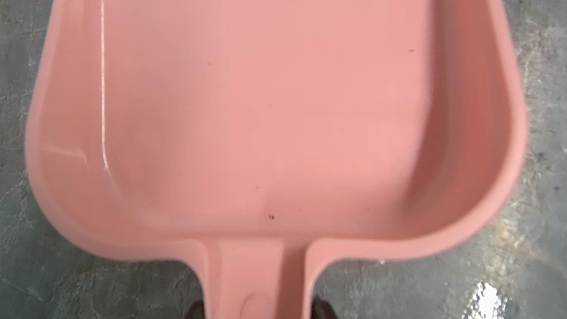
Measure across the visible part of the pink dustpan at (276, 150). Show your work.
Real span ≈ 13.6 cm
Opposite edges: (27, 169), (527, 132)
Span in pixels = √((527 − 27)² + (169 − 132)²) = 501 px
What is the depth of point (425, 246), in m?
0.087
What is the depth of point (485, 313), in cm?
16.8
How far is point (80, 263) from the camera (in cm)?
20.3
